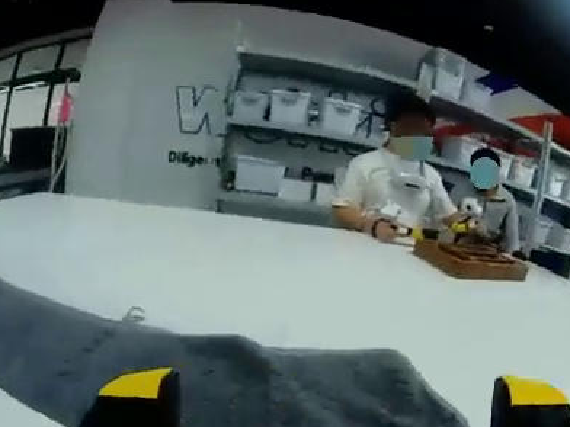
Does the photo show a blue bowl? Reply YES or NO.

NO

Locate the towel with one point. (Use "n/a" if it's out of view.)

(x=207, y=378)

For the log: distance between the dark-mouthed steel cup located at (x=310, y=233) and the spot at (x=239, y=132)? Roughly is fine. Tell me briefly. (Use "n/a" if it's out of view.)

n/a

